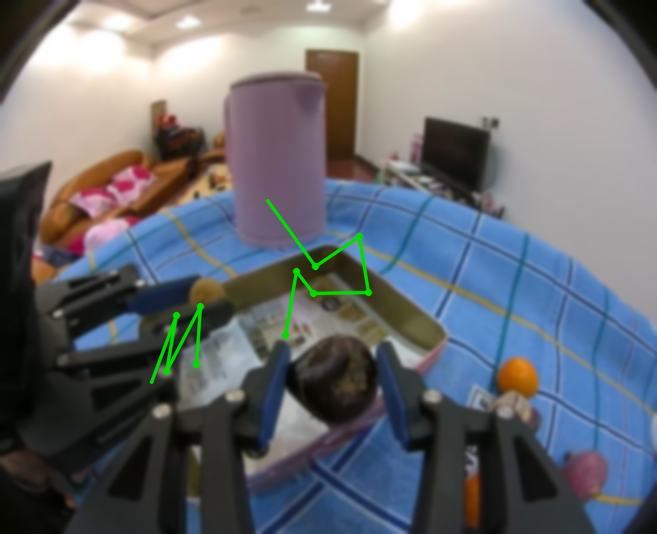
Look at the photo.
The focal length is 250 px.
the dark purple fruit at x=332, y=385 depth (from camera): 9.9 cm
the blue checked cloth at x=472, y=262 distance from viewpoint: 27.3 cm
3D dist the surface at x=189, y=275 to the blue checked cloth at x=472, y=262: 34.6 cm
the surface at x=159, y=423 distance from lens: 5.5 cm
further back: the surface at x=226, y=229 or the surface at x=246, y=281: The surface at x=226, y=229
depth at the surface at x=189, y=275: 27.6 cm
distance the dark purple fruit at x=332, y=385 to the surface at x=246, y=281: 14.2 cm
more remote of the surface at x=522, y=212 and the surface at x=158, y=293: The surface at x=522, y=212
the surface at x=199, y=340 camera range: 12.0 cm
